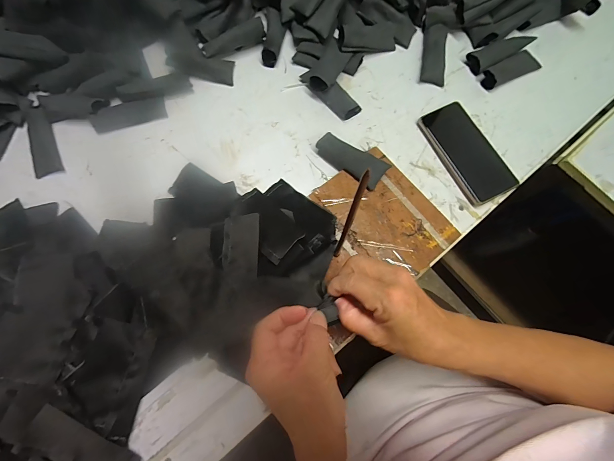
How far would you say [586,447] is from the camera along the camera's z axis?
0.579 feet

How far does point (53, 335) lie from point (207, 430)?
0.689 feet

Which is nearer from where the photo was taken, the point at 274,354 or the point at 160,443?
the point at 274,354

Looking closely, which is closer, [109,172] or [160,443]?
[160,443]

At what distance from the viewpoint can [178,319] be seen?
34.9 cm

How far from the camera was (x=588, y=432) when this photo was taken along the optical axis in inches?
7.16

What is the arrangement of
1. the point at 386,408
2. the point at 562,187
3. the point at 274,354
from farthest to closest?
the point at 562,187 → the point at 386,408 → the point at 274,354

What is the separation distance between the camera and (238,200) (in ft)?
1.302

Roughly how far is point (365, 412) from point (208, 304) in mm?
218

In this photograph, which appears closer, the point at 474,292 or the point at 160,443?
the point at 160,443

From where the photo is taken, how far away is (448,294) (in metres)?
1.113

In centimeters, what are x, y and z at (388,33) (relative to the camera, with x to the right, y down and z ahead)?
(13.6, -32.9, 48.2)

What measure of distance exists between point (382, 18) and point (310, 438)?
57.8cm

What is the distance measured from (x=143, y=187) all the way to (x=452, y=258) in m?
0.931

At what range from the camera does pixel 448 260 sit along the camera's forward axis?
989 millimetres

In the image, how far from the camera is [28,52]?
0.424 meters

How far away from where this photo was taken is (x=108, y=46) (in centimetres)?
44.7

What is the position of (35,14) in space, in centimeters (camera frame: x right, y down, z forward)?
(-39.1, -31.2, 41.5)

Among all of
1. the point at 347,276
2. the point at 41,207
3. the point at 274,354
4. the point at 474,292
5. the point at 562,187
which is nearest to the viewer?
the point at 274,354

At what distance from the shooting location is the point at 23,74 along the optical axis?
41.9 cm

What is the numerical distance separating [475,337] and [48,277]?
0.468 metres

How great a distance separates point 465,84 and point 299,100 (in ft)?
0.904

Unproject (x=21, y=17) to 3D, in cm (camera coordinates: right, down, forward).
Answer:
(-41.4, -30.9, 41.7)
